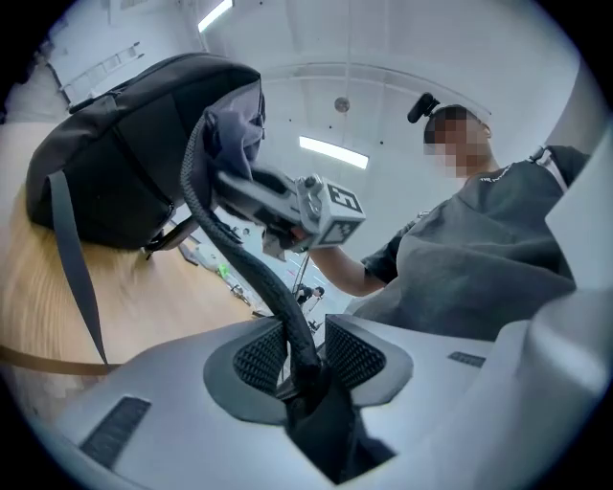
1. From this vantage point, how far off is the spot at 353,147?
~252.6cm.
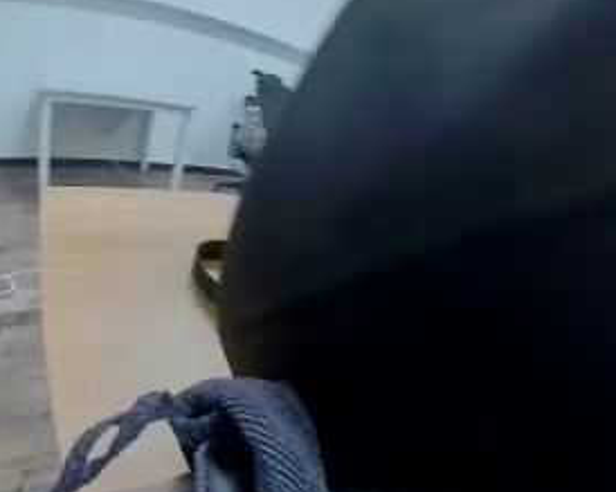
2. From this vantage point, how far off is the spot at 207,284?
~29.6cm.
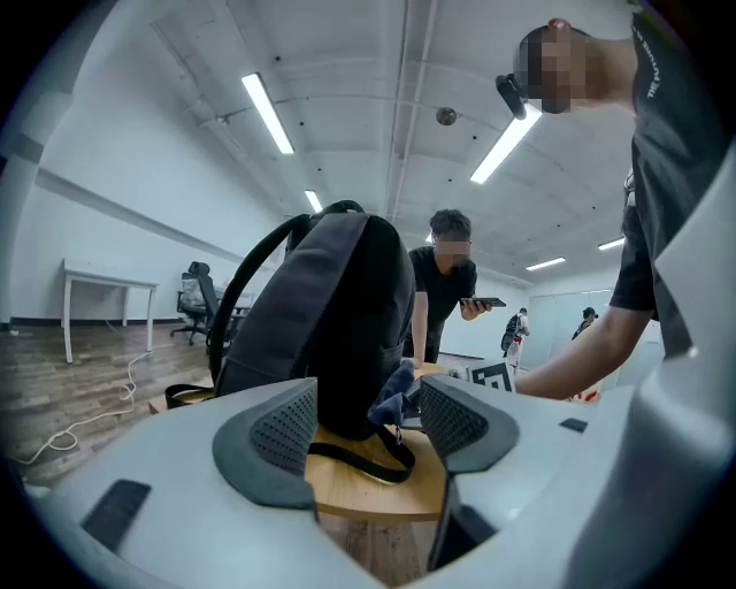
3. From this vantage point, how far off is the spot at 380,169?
~274.2cm.
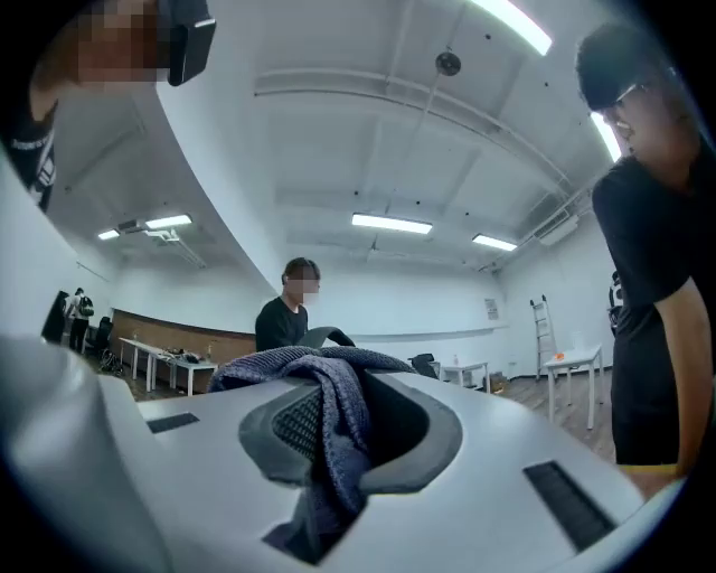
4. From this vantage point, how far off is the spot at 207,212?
~112.7cm.
